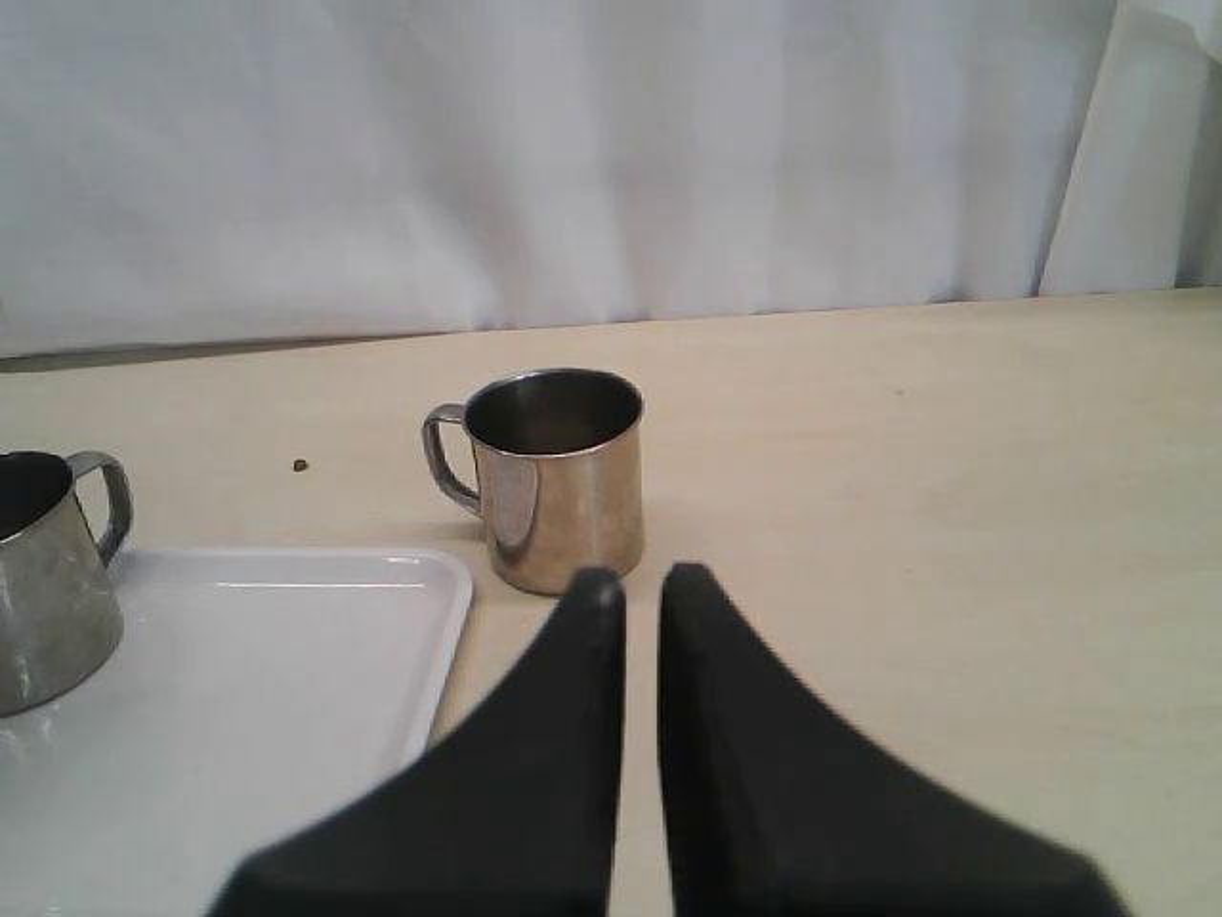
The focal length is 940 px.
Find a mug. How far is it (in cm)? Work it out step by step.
Position in the image: (554, 434)
Opposite edges: (532, 371), (532, 591)
Apparent size = 591 - 371 = 220 px
Real size ≈ 10.5 cm
Depth = focal length * real size / apparent size = 940 * 10.5 / 220 = 44.9 cm
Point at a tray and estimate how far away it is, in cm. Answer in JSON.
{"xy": [273, 679], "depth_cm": 39.6}
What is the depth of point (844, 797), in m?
0.066
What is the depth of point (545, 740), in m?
0.074
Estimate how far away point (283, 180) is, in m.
0.632
